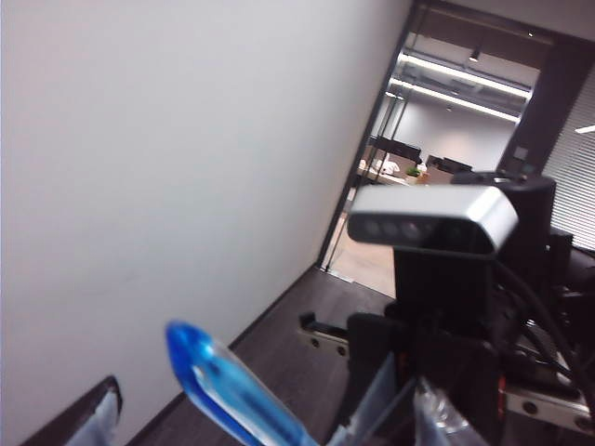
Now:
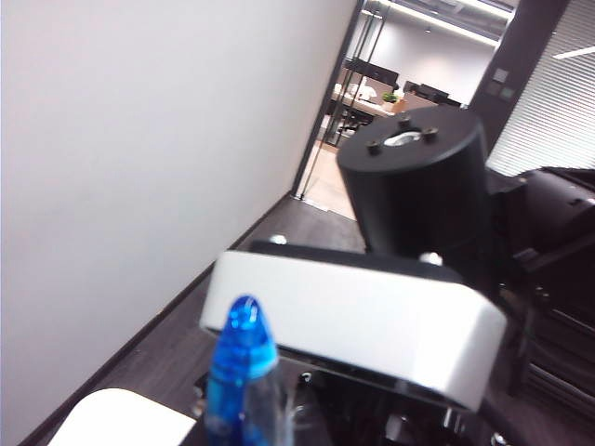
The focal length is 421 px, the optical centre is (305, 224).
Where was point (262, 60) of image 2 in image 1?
[292, 146]
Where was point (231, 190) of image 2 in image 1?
[260, 263]
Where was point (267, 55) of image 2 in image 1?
[296, 141]
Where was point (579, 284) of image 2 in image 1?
moved
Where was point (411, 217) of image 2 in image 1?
moved
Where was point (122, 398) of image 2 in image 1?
out of view
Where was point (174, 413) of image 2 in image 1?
out of view
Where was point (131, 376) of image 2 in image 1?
out of view
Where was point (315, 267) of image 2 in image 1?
moved
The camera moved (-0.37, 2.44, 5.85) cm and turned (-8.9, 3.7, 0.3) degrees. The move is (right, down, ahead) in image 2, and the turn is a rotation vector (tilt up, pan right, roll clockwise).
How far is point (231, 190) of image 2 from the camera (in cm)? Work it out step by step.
In image 1: (260, 263)
Lens distortion: small
Without the rotation = (260, 263) rotated by (8.9, -3.7, -0.3) degrees = (232, 198)
Shift in y = 198 - 190 = 8 px, too small to triangulate
Estimated depth: about 156.1 cm
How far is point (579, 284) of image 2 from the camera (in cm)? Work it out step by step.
In image 1: it moved, so can't triangulate
Estimated depth: about 18.7 cm
